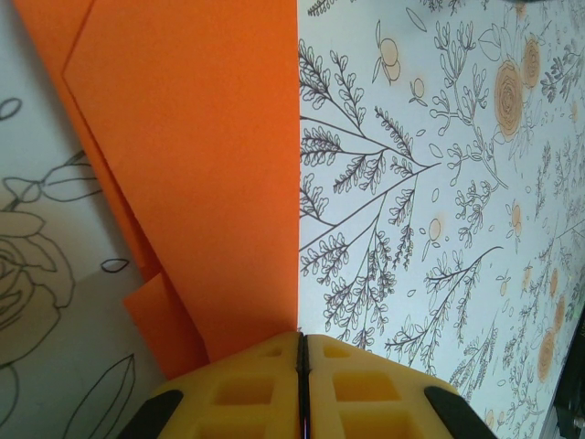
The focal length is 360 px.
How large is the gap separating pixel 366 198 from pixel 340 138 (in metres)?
0.022

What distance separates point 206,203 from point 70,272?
0.027 metres

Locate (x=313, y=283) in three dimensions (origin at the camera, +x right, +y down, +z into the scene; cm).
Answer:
(0.5, 1.8, 10.1)

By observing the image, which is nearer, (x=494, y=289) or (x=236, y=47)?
(x=236, y=47)

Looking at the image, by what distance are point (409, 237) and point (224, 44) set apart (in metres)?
0.092

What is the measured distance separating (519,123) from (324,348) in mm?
188

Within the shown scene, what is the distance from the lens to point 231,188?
0.251 ft

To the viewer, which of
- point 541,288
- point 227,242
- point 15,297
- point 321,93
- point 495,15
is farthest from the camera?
point 541,288

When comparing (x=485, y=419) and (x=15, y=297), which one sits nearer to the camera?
(x=15, y=297)

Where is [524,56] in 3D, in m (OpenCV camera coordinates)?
(0.127, -0.091, 0.196)

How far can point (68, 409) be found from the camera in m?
0.063

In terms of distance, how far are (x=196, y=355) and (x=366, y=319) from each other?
6.1 cm

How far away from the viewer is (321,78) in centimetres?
9.7

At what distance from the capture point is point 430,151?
137mm

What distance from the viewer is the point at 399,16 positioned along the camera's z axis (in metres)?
0.118

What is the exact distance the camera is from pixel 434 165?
0.459 ft

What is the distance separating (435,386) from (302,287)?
0.043 meters

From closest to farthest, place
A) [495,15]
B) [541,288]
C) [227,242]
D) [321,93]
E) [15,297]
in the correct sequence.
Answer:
[15,297] < [227,242] < [321,93] < [495,15] < [541,288]

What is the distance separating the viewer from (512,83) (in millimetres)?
187

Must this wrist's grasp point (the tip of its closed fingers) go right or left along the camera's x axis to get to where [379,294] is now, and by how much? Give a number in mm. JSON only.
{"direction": "right", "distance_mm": 27}

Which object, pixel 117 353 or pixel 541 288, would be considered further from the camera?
pixel 541 288

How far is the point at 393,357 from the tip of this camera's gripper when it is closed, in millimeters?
53

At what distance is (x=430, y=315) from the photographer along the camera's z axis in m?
0.146

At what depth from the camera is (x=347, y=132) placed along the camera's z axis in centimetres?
10.5

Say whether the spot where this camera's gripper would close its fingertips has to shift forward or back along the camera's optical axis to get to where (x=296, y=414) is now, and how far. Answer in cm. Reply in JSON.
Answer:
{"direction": "back", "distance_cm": 3.6}

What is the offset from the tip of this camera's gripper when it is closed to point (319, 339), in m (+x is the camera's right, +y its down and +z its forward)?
(0.004, -0.006, -0.009)

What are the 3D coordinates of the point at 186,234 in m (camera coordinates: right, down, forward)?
(-0.022, 0.003, 0.072)
